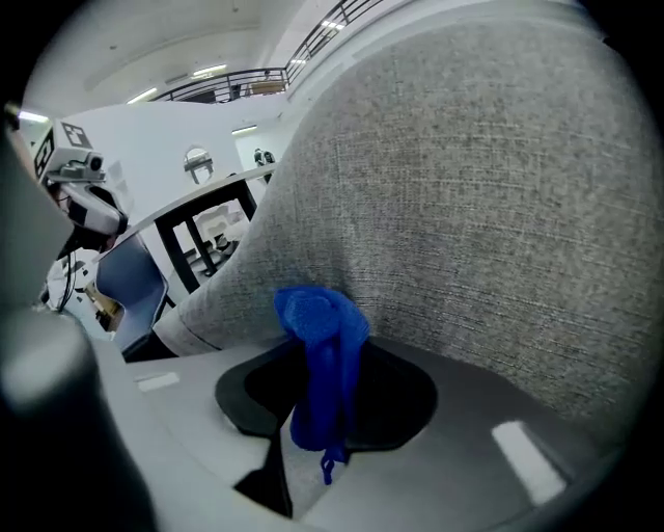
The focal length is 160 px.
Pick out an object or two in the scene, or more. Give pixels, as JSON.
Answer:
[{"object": "blue cloth", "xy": [321, 342]}]

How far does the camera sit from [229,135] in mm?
1802

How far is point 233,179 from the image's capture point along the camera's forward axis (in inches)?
12.43

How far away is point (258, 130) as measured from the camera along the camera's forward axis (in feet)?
12.00

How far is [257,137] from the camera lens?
3743mm

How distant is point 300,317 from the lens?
8.8 cm

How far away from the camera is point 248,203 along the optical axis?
51.0 cm

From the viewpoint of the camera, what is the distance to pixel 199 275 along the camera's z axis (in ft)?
5.32

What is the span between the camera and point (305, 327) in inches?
3.38
